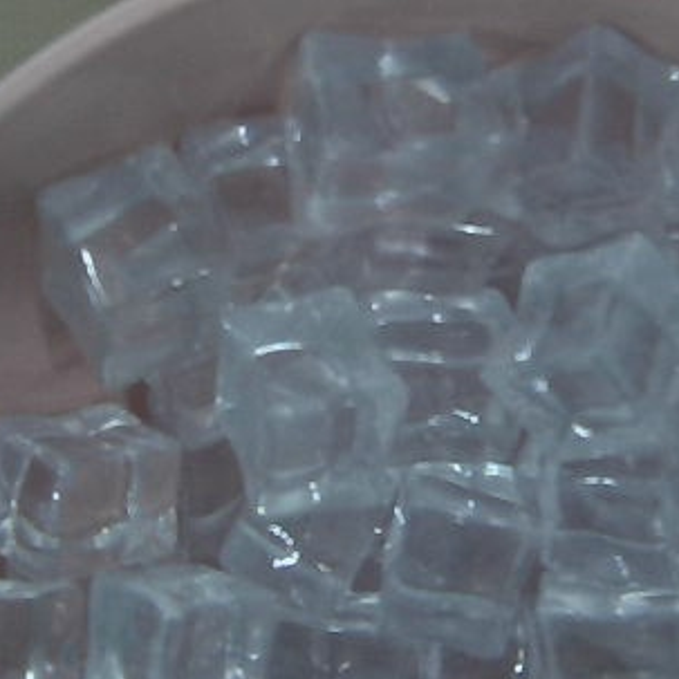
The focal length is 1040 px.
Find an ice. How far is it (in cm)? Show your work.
Location: (84, 482)
Edges: (76, 413), (76, 574)
Size in the image = 574 - 413 = 161 px
Physical size: about 2.3 cm
Depth = focal length * physical size / size in the image = 1040 * 2.3 / 161 = 14.9 cm
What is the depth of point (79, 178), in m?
0.134
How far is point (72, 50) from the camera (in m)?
0.114
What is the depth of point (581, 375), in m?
0.144
